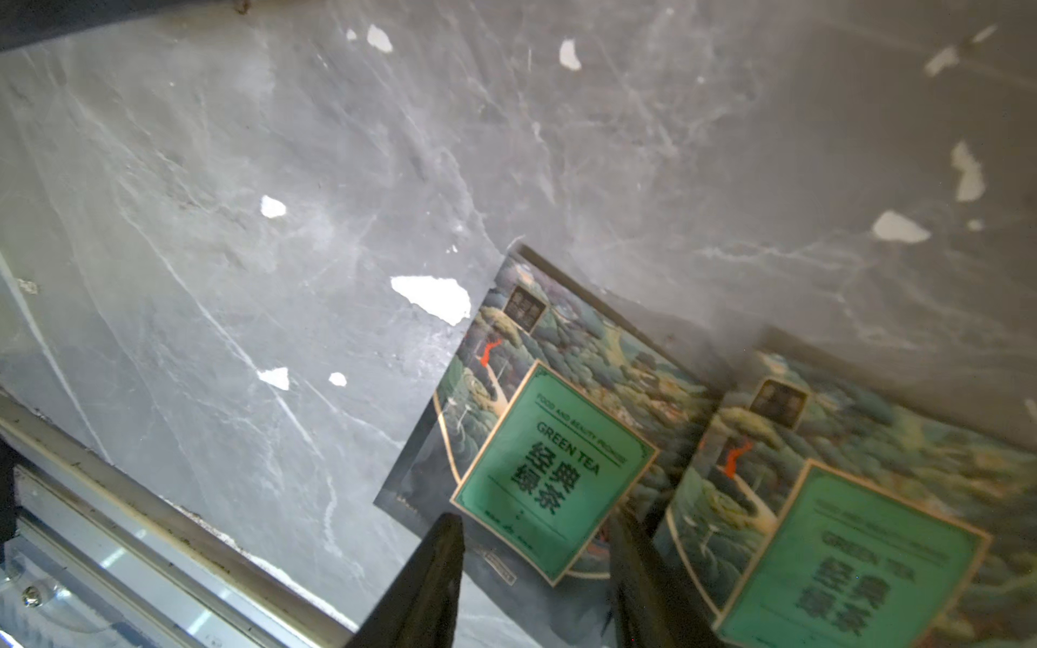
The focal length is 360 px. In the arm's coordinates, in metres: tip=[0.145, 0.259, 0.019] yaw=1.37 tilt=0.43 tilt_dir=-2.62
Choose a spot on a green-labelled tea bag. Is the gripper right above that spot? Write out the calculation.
Green-labelled tea bag: at (553, 449)
Spot straight below the gripper: (539, 515)
Error right in the picture ≈ 0.004 m
Error up in the picture ≈ 0.019 m
Picture right, in the arm's axes = (cos(yaw), sin(yaw)) = (cos(1.37), sin(1.37)) = (0.199, 0.980)
Picture up, in the arm's axes = (-sin(yaw), cos(yaw)) = (-0.980, 0.199)
Move = error right × picture right + error up × picture up = 0.004 × (0.199, 0.980) + 0.019 × (-0.980, 0.199) = (-0.018, 0.008) m
Goal = tip + move = (0.145, 0.259) + (-0.018, 0.008) = (0.127, 0.267) m
Length of the move = √((-0.018)² + 0.008²) = 0.01970 m
Lined up (within 0.02 m)? 0.01970 < 0.02, so yes
